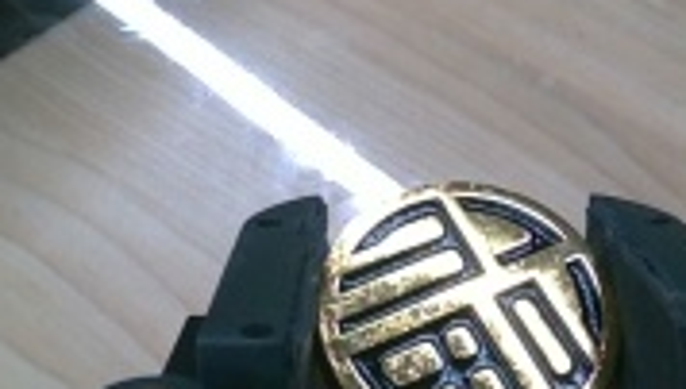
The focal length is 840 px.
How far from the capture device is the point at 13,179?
214 millimetres

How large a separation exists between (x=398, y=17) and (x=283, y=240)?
0.169m

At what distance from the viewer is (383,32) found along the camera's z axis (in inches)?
9.69

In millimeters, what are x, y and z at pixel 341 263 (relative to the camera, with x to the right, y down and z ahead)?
(0, 8, 95)

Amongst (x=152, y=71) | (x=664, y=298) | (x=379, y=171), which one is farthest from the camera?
(x=152, y=71)

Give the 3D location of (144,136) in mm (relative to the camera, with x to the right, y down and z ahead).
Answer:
(-51, -15, 222)

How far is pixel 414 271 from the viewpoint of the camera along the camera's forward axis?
94 millimetres

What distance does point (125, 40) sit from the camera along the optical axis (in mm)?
244

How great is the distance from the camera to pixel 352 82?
0.234 m

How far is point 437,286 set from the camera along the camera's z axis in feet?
0.302

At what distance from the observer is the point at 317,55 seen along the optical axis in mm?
240

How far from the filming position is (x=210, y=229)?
205 millimetres

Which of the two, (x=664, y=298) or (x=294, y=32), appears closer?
(x=664, y=298)

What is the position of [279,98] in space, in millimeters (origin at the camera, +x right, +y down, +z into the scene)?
(-17, -26, 230)

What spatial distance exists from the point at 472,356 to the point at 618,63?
17.4 cm

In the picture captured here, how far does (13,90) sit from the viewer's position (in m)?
0.232

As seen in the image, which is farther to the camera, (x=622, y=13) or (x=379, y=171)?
(x=622, y=13)

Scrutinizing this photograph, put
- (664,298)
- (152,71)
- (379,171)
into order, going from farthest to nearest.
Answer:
1. (152,71)
2. (379,171)
3. (664,298)

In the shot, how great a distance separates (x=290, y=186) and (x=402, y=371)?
0.129 metres

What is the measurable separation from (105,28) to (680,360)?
209 millimetres

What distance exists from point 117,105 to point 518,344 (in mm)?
167

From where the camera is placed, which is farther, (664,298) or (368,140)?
(368,140)
